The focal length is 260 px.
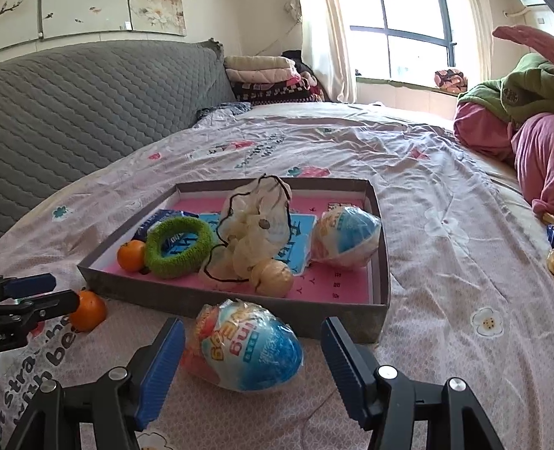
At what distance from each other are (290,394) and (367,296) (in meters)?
0.097

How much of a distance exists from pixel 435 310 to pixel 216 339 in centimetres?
17.2

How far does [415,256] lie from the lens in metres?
0.233

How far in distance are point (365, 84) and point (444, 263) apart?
2.777 metres

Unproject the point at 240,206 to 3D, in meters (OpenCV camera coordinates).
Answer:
(-0.034, -0.017, 0.235)

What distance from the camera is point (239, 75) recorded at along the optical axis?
5.555 feet

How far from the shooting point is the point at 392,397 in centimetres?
5.7

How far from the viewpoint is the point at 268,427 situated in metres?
0.111

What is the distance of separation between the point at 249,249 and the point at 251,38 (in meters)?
2.933

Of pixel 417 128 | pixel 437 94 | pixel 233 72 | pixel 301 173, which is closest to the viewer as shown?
pixel 301 173

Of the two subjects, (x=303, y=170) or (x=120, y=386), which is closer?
(x=120, y=386)

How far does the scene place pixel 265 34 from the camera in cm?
221.5

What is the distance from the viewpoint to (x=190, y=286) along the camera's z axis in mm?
221

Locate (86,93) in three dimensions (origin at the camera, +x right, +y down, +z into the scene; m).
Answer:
(-0.679, -0.520, 0.665)

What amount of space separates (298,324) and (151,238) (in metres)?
0.180

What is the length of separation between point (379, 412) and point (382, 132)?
30.69 inches

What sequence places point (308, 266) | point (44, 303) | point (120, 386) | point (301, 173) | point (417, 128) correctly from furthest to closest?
1. point (417, 128)
2. point (301, 173)
3. point (308, 266)
4. point (44, 303)
5. point (120, 386)

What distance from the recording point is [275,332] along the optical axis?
12.5 cm

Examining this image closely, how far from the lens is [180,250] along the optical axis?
0.262m

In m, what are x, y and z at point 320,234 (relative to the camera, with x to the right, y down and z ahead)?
(0.035, 0.007, 0.204)

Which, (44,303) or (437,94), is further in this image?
(437,94)

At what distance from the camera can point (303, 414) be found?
11.7 cm

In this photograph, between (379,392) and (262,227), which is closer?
(379,392)
